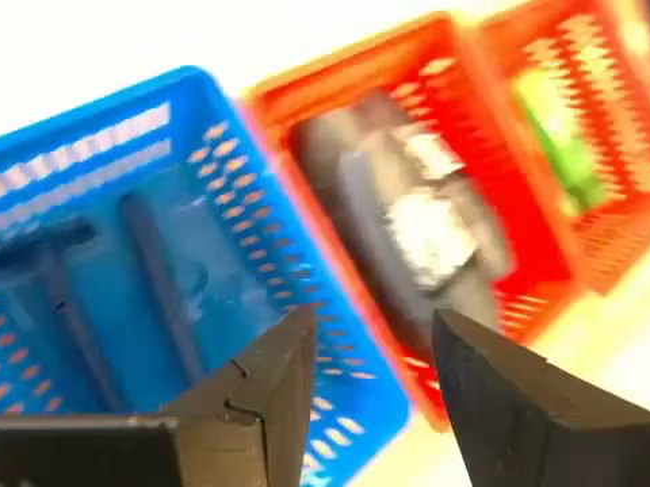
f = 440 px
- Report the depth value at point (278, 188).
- 163 millimeters.
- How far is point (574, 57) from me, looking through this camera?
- 279 millimeters.
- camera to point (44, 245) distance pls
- 178 millimeters.
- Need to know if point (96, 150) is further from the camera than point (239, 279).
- Nope.
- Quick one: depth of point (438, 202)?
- 180 millimeters.
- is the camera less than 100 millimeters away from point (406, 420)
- Nope.
